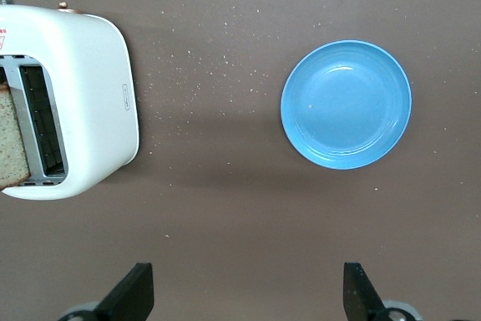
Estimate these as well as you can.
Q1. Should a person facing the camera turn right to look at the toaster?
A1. yes

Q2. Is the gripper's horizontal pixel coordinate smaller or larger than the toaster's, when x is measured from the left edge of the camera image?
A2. larger

